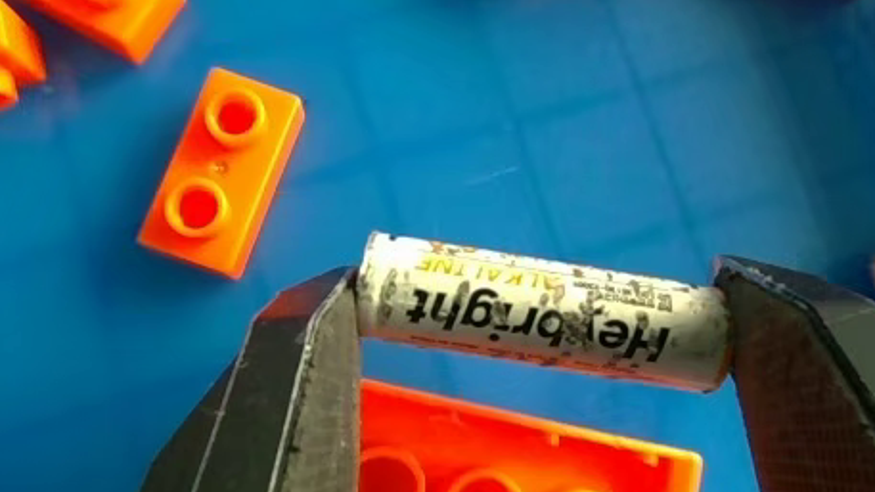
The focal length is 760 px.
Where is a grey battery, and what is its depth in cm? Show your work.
Position in the image: (542, 316)
Edge pixels: (358, 282), (727, 342)
Size in pixels = sqrt((727 - 358)^2 + (342 - 282)^2) = 374 px
Real size ≈ 4.9 cm
Distance from the camera = focal length * real size / size in pixels = 760 * 4.9 / 374 = 10.0 cm
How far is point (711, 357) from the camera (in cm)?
10.0
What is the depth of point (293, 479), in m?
0.07
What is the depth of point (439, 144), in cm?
13.4
